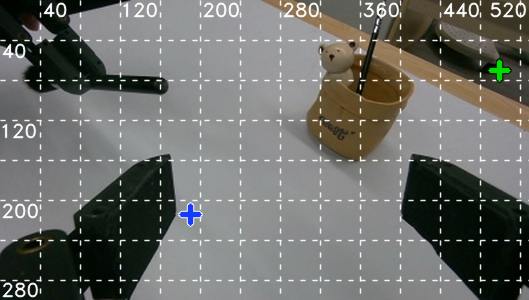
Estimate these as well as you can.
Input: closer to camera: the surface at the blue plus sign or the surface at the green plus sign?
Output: The surface at the blue plus sign
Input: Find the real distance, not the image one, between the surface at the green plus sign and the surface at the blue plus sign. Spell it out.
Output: Seventy-eight inches
